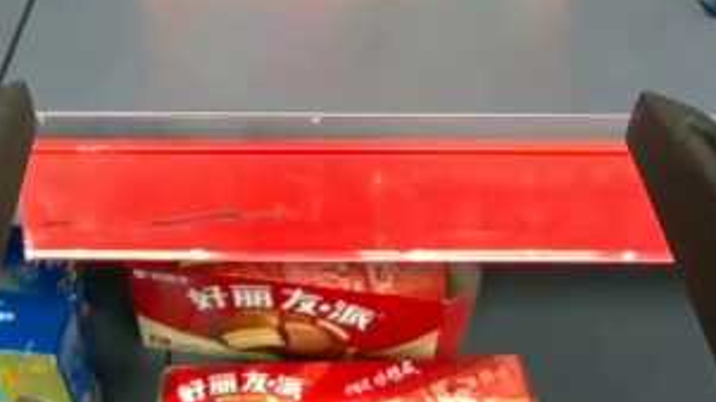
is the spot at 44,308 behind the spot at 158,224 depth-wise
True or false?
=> true
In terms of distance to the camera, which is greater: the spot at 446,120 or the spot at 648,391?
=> spot at 648,391
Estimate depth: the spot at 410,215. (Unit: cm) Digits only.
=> 25.3
